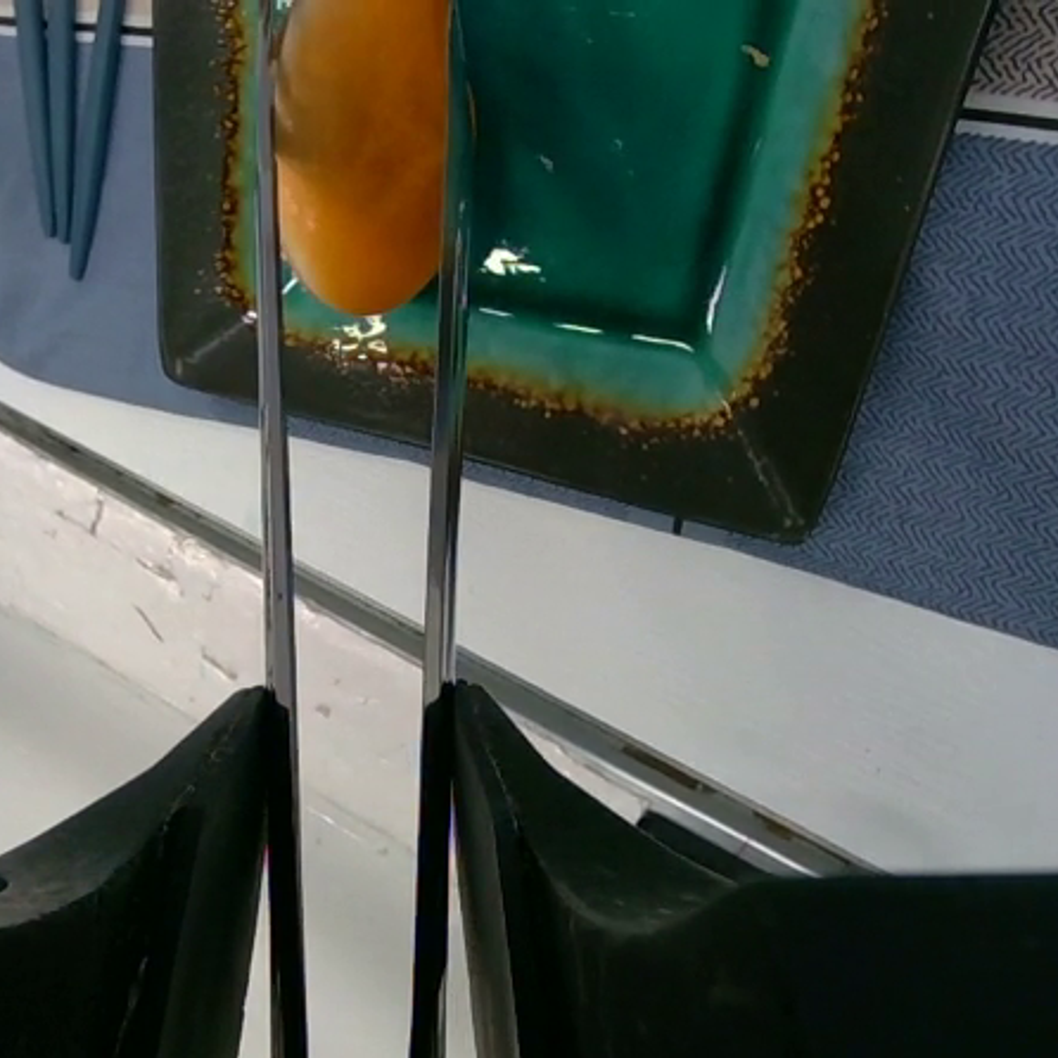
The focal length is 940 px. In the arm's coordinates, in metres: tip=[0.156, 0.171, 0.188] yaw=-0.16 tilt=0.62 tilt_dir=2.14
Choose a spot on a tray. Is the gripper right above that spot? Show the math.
Tray: pixel (705, 176)
Where the gripper would land: (592, 456)
Error right in the image: about 0.023 m
Error up in the image: about 0.074 m
Image right, in the arm's axes = (cos(yaw), sin(yaw)) = (cos(-0.16), sin(-0.16)) = (0.987, -0.159)
Image up, in the arm's axes = (-sin(yaw), cos(yaw)) = (0.159, 0.987)
Move = error right * image right + error up * image up = 0.023 * (0.987, -0.159) + 0.074 * (0.159, 0.987) = (0.034, 0.069) m
New position = tip + move = (0.156, 0.171) + (0.034, 0.069) = (0.190, 0.240) m
Distance to move = sqrt(0.034^2 + 0.069^2) = 0.077 m
Lined up (within 0.02 m)? 0.077 >= 0.02, so no
